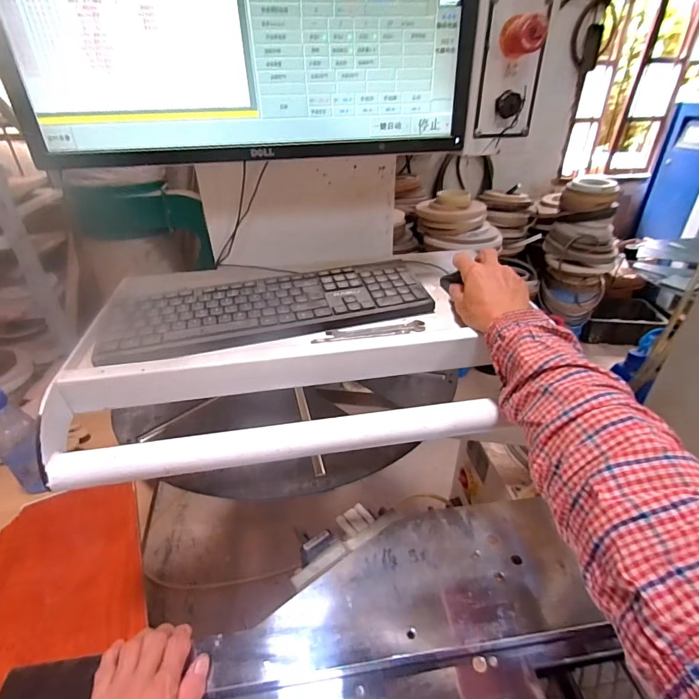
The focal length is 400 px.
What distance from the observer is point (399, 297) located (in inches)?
21.72

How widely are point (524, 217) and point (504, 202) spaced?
4.85 inches

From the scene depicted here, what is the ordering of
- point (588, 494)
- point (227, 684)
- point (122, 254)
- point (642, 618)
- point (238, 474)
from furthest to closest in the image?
point (122, 254), point (238, 474), point (227, 684), point (588, 494), point (642, 618)

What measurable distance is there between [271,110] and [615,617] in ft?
1.81

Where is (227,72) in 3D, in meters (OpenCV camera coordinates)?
(-0.134, -0.305, 0.445)

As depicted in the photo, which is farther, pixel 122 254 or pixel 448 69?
pixel 122 254

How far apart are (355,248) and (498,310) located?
0.29 meters

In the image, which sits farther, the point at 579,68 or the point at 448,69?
the point at 579,68

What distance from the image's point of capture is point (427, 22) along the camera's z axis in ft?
1.46

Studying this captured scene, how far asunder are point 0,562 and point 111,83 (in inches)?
26.14

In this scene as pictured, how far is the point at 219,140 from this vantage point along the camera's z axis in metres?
0.48

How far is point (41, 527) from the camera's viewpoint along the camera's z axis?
631 millimetres

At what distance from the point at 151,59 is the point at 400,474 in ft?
4.70

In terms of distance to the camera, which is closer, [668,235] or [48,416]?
[48,416]

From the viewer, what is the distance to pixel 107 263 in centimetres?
182.6

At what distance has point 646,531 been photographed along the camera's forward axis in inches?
9.82

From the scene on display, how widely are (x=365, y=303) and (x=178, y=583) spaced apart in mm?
1278

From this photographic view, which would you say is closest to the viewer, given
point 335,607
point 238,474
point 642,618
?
point 642,618

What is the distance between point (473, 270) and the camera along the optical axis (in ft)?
1.65

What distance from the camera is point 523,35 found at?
43.4 centimetres

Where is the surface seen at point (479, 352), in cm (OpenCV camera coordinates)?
(15.9, 0.4, 49.6)

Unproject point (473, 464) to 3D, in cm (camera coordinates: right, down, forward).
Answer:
(33.7, 31.4, 110.4)

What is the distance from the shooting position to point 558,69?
190.4 centimetres
